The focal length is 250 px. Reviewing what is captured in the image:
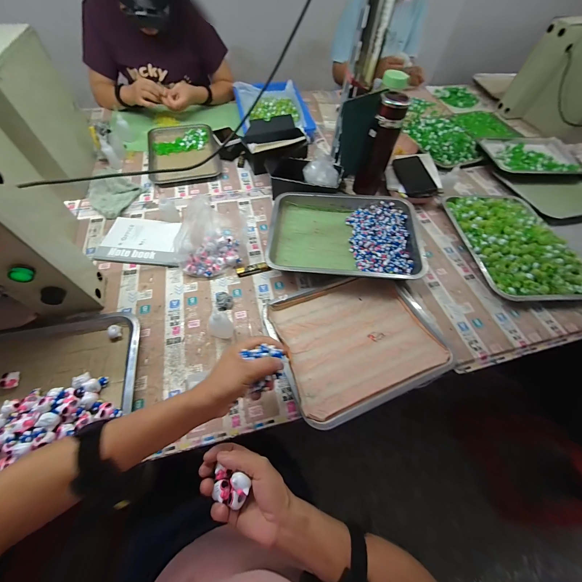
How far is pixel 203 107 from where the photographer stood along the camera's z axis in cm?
92.0

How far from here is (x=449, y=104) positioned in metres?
1.008

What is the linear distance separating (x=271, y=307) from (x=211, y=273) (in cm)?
16.0

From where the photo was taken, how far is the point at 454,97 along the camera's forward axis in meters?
1.007

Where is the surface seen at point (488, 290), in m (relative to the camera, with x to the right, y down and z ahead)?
(0.431, -0.001, 0.543)

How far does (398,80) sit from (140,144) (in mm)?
834

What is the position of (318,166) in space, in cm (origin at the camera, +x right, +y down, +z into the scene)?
(6.8, -31.2, 62.6)

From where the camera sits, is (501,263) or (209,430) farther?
(501,263)

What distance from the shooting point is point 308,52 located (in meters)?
1.859

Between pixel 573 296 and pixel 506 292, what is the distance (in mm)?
134

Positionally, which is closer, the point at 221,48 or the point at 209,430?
the point at 209,430

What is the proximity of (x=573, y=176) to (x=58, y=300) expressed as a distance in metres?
1.336

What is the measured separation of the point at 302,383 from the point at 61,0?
7.656ft

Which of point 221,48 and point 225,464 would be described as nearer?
point 225,464

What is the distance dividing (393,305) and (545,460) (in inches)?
27.85

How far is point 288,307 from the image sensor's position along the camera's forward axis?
530mm

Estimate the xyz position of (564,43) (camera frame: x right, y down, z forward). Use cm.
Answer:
(86.4, -78.2, 78.8)

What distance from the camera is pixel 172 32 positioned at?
80.3cm

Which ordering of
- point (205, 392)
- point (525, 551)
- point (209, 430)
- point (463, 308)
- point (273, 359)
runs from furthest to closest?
point (525, 551) > point (463, 308) > point (209, 430) > point (273, 359) > point (205, 392)

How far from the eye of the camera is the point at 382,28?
466 millimetres

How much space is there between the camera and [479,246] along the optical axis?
572mm

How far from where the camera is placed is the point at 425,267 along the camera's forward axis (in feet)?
1.709

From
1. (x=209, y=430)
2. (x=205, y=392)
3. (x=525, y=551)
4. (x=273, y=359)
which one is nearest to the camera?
(x=205, y=392)
